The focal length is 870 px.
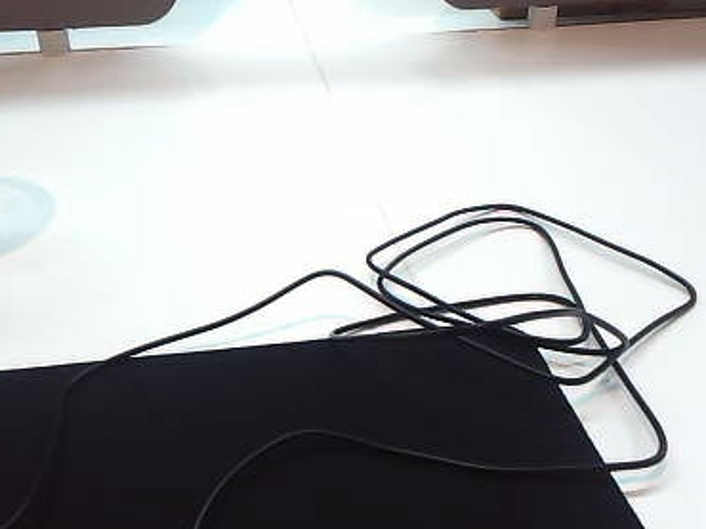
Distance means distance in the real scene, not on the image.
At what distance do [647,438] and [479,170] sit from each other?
227 mm

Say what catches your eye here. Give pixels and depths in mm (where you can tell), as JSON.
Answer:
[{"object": "black mat", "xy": [88, 528], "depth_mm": 278}, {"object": "black cable", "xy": [529, 306]}]

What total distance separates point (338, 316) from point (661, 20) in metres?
0.544

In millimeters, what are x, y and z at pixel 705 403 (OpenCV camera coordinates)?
(136, 54, 343)

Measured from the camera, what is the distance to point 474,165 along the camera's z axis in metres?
0.524

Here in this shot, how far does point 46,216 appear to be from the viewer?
1.517 ft

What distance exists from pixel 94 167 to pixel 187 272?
137mm

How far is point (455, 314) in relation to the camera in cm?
38.7

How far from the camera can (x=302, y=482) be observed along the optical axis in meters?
0.298

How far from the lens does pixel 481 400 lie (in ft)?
1.103

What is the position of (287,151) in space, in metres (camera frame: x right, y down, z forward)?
(-0.041, -0.070, 0.536)

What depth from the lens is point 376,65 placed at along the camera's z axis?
67.4cm

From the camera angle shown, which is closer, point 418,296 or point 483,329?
point 483,329

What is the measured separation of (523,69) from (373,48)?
0.125 m

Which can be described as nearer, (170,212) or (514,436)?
(514,436)

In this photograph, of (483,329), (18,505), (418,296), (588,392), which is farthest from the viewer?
(418,296)

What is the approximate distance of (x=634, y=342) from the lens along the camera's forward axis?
14.58 inches

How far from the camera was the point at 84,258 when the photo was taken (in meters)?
0.426
